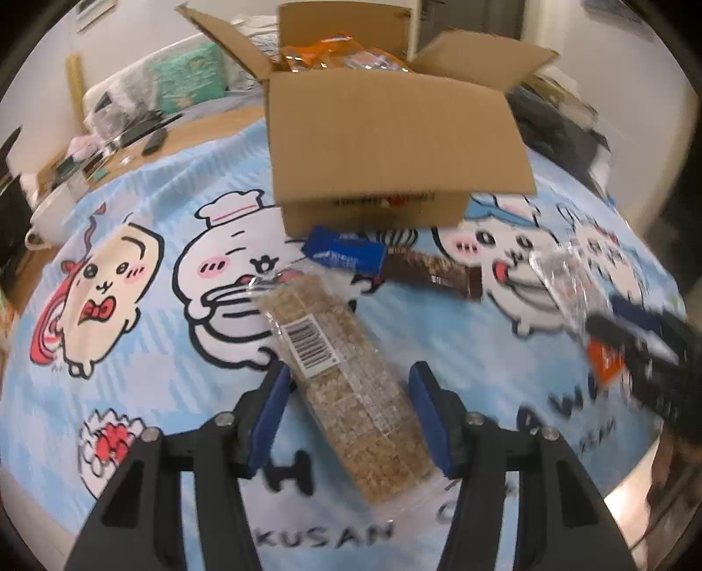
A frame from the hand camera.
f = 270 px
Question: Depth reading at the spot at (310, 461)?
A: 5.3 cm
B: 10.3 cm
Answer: B

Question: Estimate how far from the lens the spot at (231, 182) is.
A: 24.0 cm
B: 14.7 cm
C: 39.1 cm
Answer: A

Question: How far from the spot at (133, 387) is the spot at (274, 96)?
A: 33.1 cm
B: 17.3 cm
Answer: B

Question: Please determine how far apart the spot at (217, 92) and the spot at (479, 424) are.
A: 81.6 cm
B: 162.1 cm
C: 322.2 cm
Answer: B

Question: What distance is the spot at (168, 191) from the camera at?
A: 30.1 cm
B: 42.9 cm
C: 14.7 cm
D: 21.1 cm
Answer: D

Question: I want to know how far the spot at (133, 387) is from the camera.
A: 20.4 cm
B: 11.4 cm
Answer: B

